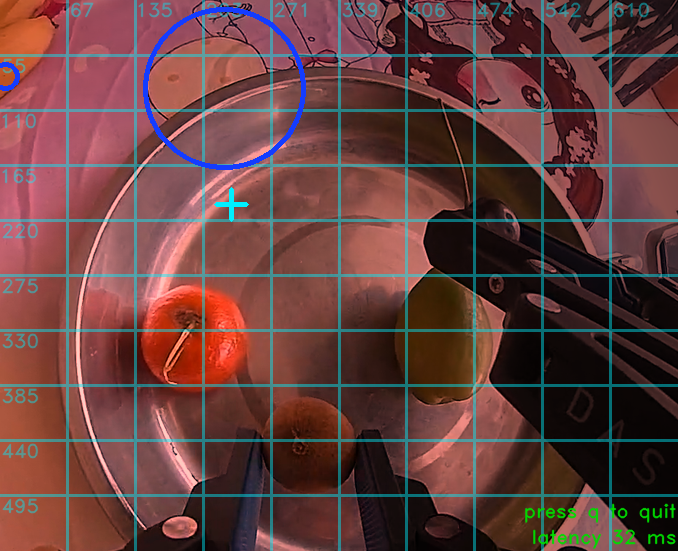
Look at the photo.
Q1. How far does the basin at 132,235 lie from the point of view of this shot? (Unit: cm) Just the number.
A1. 15.2

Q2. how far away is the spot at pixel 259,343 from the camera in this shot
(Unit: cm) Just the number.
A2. 17.5

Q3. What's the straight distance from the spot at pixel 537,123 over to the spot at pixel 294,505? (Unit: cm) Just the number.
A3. 25.5

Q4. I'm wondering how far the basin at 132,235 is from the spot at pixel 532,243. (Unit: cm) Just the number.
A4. 14.3

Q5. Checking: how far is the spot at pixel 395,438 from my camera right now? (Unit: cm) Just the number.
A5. 17.9

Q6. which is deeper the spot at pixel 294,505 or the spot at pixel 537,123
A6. spot at pixel 537,123

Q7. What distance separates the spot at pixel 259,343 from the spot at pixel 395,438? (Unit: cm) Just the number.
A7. 7.0

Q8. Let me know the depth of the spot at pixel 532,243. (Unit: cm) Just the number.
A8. 14.5

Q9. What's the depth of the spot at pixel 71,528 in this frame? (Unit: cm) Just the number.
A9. 12.8

